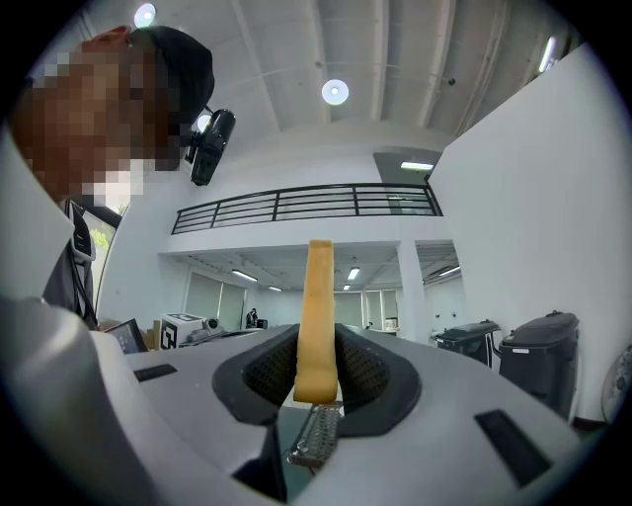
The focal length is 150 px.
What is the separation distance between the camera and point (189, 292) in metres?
3.654

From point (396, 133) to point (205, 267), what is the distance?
708.3cm

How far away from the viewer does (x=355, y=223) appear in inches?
89.21

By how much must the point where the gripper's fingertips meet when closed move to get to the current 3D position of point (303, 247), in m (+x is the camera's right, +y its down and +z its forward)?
(-0.195, -0.122, 2.229)

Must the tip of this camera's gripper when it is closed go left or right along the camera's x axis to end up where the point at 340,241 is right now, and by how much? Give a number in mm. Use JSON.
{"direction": "right", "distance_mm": 358}

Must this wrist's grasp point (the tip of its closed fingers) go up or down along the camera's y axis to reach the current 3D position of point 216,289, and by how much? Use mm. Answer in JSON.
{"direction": "down", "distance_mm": 1353}

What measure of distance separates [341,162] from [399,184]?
4.708ft

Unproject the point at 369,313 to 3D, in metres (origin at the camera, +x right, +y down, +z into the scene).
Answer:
(2.639, 3.062, 6.865)

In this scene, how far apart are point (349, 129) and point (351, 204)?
2609 millimetres

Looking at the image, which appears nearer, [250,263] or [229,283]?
[250,263]

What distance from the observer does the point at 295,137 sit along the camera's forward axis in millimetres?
3515

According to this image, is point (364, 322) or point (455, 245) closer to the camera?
point (455, 245)

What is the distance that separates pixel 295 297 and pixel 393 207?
6.329 metres

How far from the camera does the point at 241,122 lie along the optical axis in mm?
3217

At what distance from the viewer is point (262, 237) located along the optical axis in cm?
238.0

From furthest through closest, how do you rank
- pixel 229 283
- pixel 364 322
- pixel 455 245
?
pixel 364 322
pixel 229 283
pixel 455 245

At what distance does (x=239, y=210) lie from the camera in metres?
2.911

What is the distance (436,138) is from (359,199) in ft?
11.923

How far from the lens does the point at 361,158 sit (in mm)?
3213

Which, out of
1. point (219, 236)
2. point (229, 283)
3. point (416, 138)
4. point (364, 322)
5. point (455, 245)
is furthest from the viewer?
point (364, 322)

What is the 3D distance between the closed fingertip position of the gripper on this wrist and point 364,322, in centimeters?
773.8

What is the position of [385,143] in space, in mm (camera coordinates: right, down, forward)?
(1717, -2689, 3046)

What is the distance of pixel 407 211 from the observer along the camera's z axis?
2.521 meters

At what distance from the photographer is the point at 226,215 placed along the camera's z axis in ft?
9.621

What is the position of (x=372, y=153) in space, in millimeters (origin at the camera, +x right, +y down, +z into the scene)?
(1419, -2480, 3246)

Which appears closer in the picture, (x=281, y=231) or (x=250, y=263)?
(x=281, y=231)

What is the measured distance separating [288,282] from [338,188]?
170.45 inches
